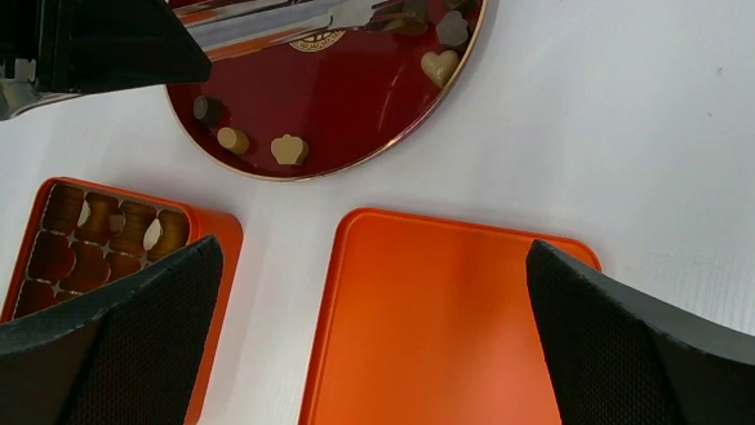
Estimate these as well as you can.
Operator: As seen from the camera, a string stretched from the gripper to the cream heart at pixel (438, 65) would run in which direction, left or right?
(A) left
(B) right
Robot: (B)
Operator: From the wrist camera's view, which side of the cream heart at pixel (438, 65) faces away from the gripper: right or left?
(A) left
(B) right
Robot: (B)
